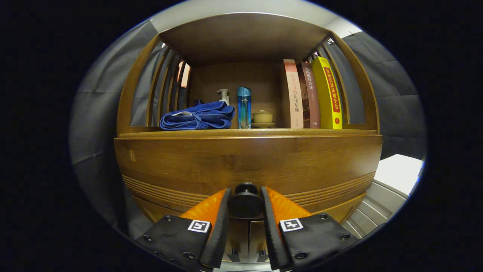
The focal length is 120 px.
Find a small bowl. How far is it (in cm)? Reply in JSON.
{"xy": [262, 116], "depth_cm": 44.8}
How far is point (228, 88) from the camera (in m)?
0.506
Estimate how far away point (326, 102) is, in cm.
29.9
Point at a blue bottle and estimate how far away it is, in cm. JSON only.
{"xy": [243, 91], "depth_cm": 46.1}
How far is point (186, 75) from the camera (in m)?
0.460
